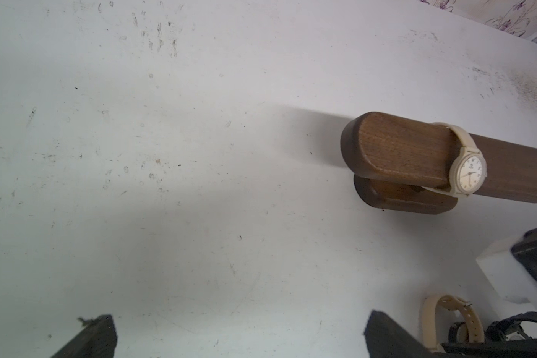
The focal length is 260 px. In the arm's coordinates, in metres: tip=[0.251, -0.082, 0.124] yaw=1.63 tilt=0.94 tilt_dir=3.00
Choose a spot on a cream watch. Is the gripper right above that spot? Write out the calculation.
Cream watch: pixel (467, 174)
Going straight down, the gripper lands at: (202, 320)
Offset right in the picture ≈ 0.196 m
Offset up in the picture ≈ 0.100 m
Picture right, in the arm's axes = (cos(yaw), sin(yaw)) = (cos(1.63), sin(1.63)) = (-0.059, 0.998)
Picture up, in the arm's axes = (-sin(yaw), cos(yaw)) = (-0.998, -0.059)
Move = offset right × picture right + offset up × picture up = 0.196 × (-0.059, 0.998) + 0.100 × (-0.998, -0.059) = (-0.111, 0.190) m
New position = tip + move = (0.251, -0.082) + (-0.111, 0.190) = (0.140, 0.108) m
Distance to move = √((-0.111)² + 0.190²) = 0.220 m
Lined up (within 0.02 m)? 0.220 ≥ 0.02, so no
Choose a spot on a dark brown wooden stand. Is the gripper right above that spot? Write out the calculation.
Dark brown wooden stand: pixel (401, 153)
Going straight down, the gripper lands at: (202, 320)
Offset right in the picture ≈ 0.138 m
Offset up in the picture ≈ 0.110 m
Picture right, in the arm's axes = (cos(yaw), sin(yaw)) = (cos(1.63), sin(1.63)) = (-0.059, 0.998)
Picture up, in the arm's axes = (-sin(yaw), cos(yaw)) = (-0.998, -0.059)
Move = offset right × picture right + offset up × picture up = 0.138 × (-0.059, 0.998) + 0.110 × (-0.998, -0.059) = (-0.118, 0.131) m
New position = tip + move = (0.251, -0.082) + (-0.118, 0.131) = (0.133, 0.049) m
Distance to move = √((-0.118)² + 0.131²) = 0.176 m
Lined up (within 0.02 m)? 0.176 ≥ 0.02, so no
